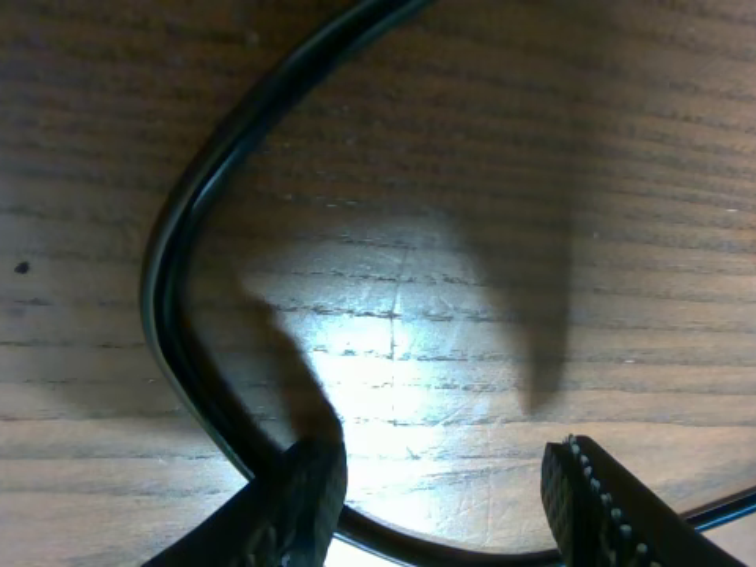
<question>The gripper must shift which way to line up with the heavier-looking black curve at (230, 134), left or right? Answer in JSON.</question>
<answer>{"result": "left"}</answer>
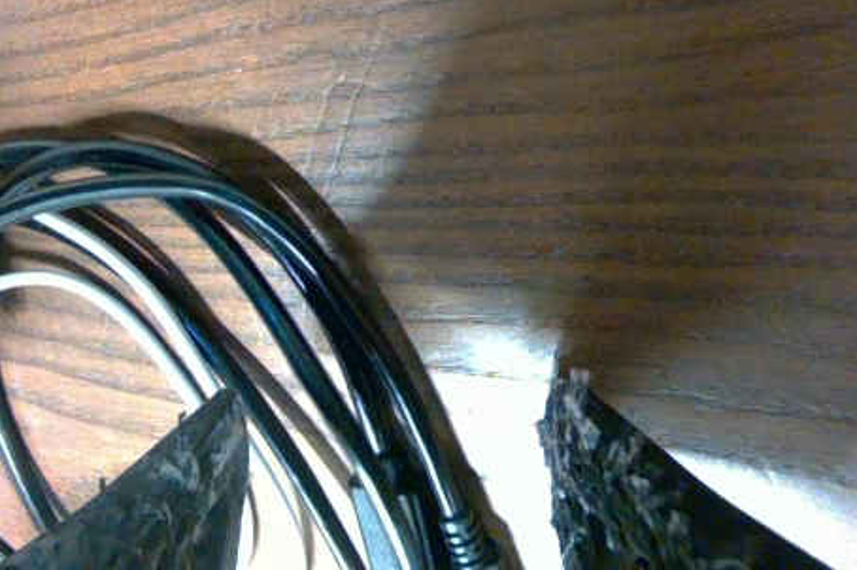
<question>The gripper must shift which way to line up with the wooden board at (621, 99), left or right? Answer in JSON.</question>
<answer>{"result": "right"}</answer>
